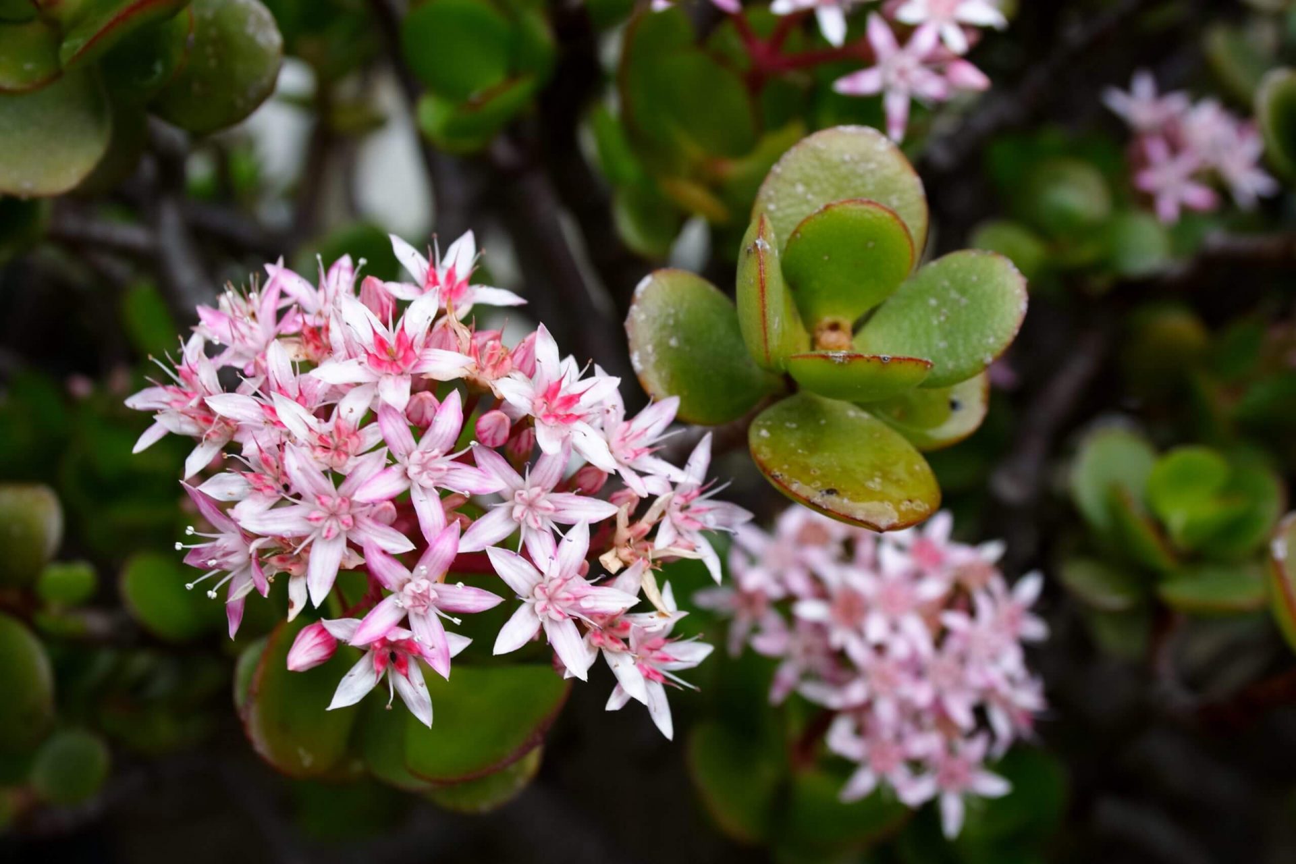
depth to the oval fleshy leaf @ <842, 463>: 14.9 cm
depth at the spot at <899, 314>: 16.2 cm
measured distance the oval fleshy leaf @ <842, 463> to the spot at <194, 604>: 10.1 cm
camera depth of the spot at <265, 544>: 14.4 cm
